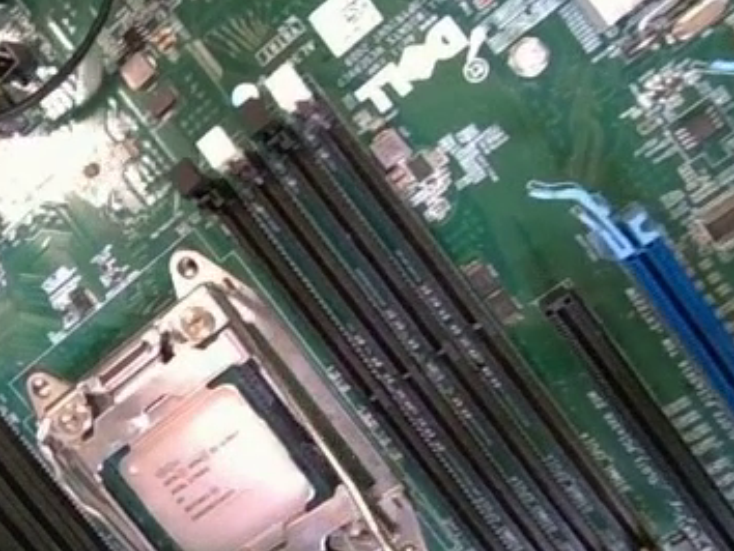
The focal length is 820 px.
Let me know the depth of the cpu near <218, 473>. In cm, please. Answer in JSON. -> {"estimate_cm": 20.7}
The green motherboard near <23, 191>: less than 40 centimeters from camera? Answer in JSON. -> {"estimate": true}
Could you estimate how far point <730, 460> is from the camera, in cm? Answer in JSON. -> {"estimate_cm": 20.2}
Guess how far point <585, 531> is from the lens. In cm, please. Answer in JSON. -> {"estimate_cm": 20.4}
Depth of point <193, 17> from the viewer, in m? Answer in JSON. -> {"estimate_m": 0.198}
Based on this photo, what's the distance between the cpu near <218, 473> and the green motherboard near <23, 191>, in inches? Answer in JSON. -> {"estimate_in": 3.6}
